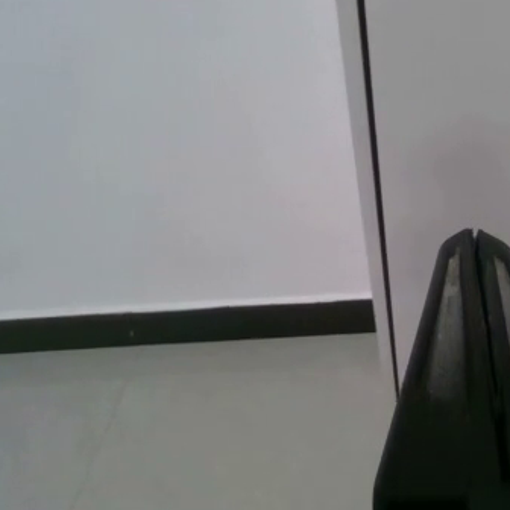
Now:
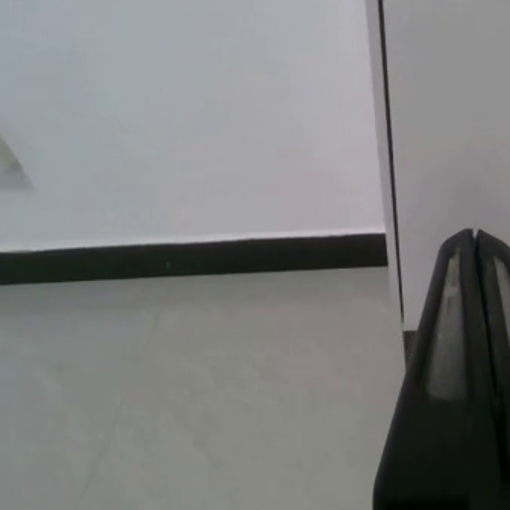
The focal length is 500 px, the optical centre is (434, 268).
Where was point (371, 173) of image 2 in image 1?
[364, 237]
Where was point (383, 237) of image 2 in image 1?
[379, 304]
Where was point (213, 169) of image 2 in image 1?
[178, 233]
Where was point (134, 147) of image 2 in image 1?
[82, 211]
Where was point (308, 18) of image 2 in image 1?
[284, 66]
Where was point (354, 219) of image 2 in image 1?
[345, 285]
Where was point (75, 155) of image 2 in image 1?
[12, 219]
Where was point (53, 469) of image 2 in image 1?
out of view
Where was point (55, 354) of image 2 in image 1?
out of view
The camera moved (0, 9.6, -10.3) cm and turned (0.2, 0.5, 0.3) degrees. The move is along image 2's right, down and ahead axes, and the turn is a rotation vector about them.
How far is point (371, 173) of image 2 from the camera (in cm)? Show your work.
Same point in image 1: (364, 237)
Lens distortion: small
With the camera's turn undone = (364, 237) rotated by (-0.2, -0.5, -0.3) degrees = (359, 239)
Disparity in y = 239 - 173 = 66 px
Pixels from centre = 239 - 268 = -29 px
Depth = (focal length * move down - pixels from centre * move ahead) / disparity = (500 * 9.6 - (-29) * (-10.3)) / 66 = (4800 - 298.7) / 66 = 4501.3 / 66 = 68.2 cm
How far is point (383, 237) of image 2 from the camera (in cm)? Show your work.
Same point in image 1: (379, 304)
Lens distortion: small
With the camera's turn undone = (379, 304) rotated by (-0.2, -0.5, -0.3) degrees = (375, 306)
Disparity in y = 306 - 237 = 69 px
Pixels from centre = 306 - 268 = 38 px
Depth = (focal length * move down - pixels from centre * move ahead) / disparity = (500 * 9.6 - 38 * (-10.3)) / 69 = (4800 - (-391.4)) / 69 = 5191.4 / 69 = 75.2 cm
